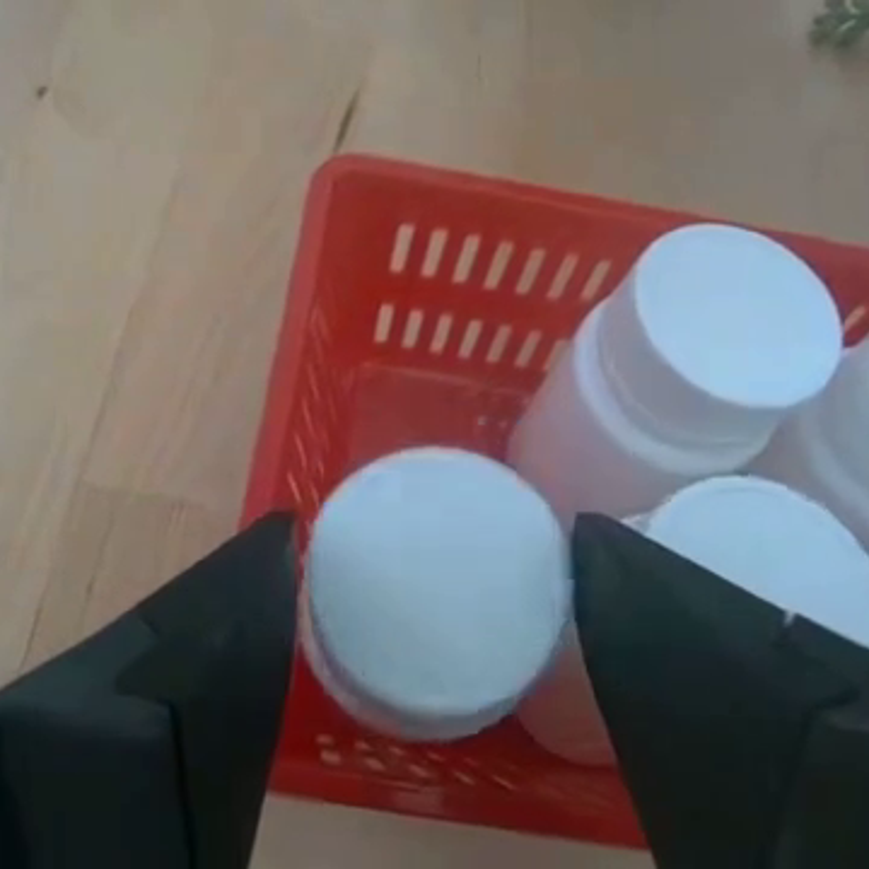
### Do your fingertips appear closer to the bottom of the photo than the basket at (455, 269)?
yes

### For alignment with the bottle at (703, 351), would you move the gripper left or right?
right

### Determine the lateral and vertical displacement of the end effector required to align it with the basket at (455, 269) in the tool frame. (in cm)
1.0 centimetres right, then 3.0 centimetres up

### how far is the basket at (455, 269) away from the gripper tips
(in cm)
8.1 centimetres

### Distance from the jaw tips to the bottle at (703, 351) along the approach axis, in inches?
1.2 inches

